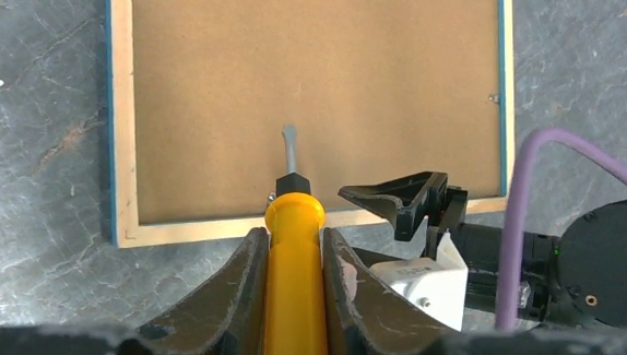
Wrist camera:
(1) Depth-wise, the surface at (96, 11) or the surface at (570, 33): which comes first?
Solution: The surface at (96, 11).
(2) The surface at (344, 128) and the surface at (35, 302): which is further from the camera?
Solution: The surface at (344, 128).
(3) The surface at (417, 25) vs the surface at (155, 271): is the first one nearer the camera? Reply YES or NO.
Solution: NO.
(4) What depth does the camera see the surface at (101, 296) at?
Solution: About 13.3 in.
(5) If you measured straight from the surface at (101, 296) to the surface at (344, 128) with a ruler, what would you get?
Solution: About 9.8 in.
